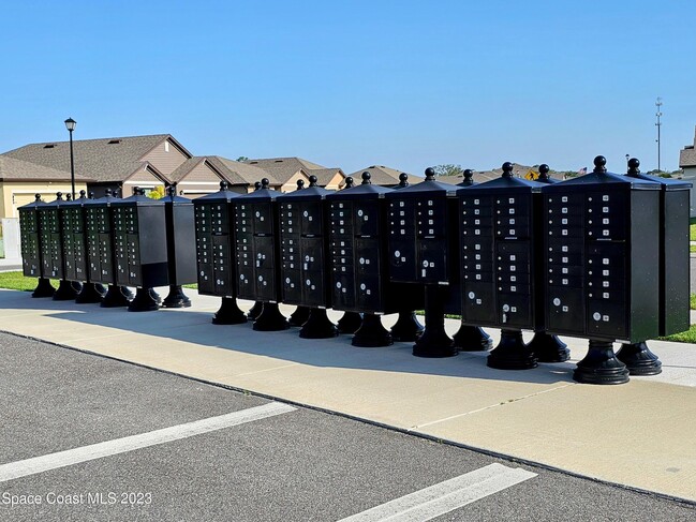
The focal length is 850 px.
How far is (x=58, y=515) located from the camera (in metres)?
5.04

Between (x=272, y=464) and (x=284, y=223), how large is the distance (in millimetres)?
5700

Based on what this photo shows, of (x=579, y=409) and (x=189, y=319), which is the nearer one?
(x=579, y=409)

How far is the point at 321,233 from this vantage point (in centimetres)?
1070

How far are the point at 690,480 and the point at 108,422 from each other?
4538mm

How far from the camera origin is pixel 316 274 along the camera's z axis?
10758mm

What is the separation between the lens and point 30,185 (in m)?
49.3

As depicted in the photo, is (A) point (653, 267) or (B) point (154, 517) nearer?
(B) point (154, 517)

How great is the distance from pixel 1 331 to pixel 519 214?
8.25 metres

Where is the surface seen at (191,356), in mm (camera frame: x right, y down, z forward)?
(-1857, 1132, 10040)

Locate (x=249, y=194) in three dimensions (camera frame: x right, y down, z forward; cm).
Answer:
(-141, -95, 1209)

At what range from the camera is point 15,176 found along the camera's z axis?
4829 cm

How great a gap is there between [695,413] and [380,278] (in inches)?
161

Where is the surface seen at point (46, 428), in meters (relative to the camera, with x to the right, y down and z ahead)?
(-2.49, 1.38, 7.01)

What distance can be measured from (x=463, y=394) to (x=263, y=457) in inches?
91.0

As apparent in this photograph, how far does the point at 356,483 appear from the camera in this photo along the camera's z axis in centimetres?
538

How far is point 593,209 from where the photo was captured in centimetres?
773

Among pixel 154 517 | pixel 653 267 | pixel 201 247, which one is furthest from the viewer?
pixel 201 247

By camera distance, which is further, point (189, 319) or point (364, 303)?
point (189, 319)

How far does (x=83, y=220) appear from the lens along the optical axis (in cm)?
1578

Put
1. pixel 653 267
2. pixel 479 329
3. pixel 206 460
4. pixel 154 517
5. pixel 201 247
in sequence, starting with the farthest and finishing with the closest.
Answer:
pixel 201 247, pixel 479 329, pixel 653 267, pixel 206 460, pixel 154 517

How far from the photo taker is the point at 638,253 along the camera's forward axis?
7.64 m

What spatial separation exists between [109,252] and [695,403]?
35.1ft
